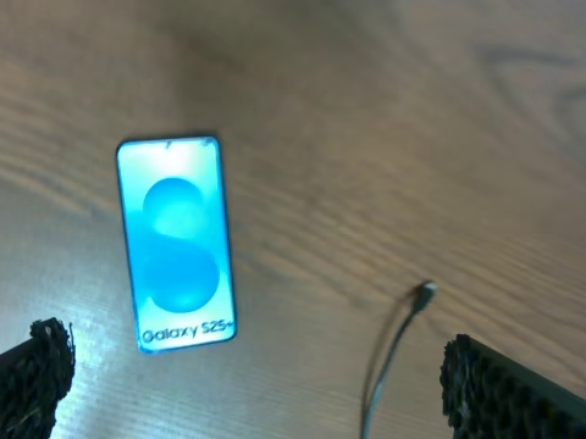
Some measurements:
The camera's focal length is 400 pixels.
What is the Euclidean distance from the gripper fingertips to the phone @ (171, 181), in cm? Roughly is fine.
22cm
